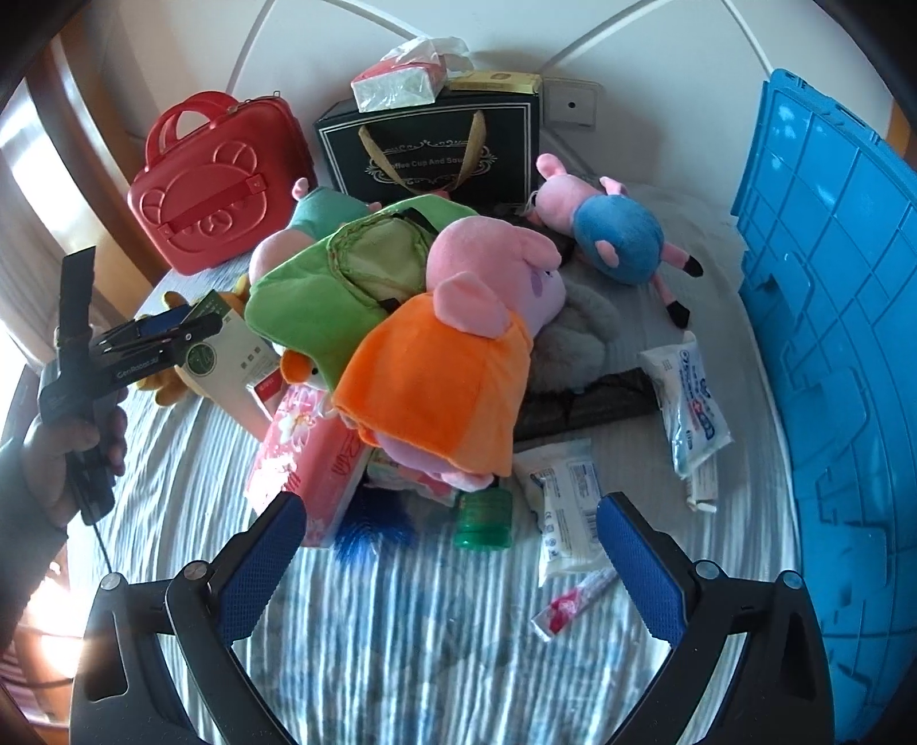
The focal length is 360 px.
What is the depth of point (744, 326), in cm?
32.6
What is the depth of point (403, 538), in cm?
24.5
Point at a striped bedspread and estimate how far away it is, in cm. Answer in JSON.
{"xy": [402, 631], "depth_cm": 21.2}
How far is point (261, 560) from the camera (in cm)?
7.6
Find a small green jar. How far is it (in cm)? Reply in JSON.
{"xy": [483, 519], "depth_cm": 22.0}
